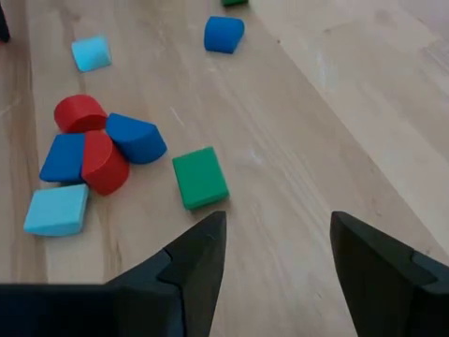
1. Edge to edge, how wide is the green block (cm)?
3.0 cm
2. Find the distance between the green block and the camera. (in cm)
20.0 cm
